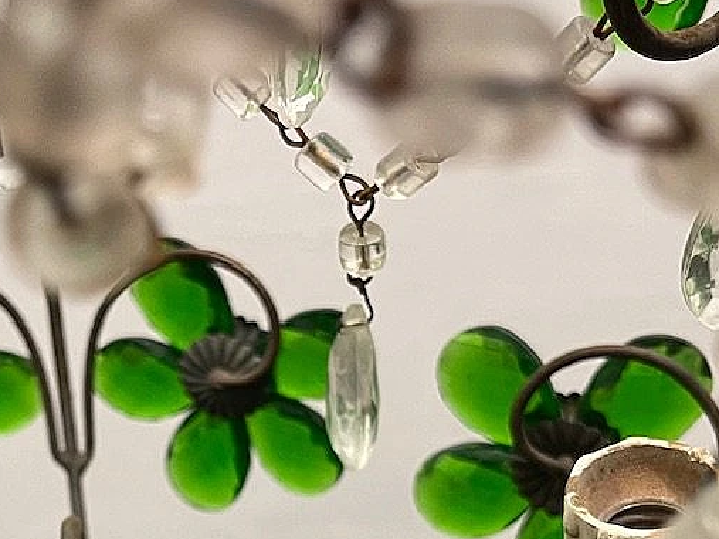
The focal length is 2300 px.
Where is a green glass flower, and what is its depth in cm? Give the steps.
Pixel: (550, 439)
Endpoints: (434, 522), (677, 338)
Size in pixels = sqrt((677 - 434)^2 + (522 - 338)^2) = 305 px
True size ≈ 6.9 cm
Distance = focal length * true size / size in pixels = 2300 * 6.9 / 305 = 52.0 cm
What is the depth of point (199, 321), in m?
0.54
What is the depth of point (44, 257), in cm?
32.6
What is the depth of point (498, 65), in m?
0.31
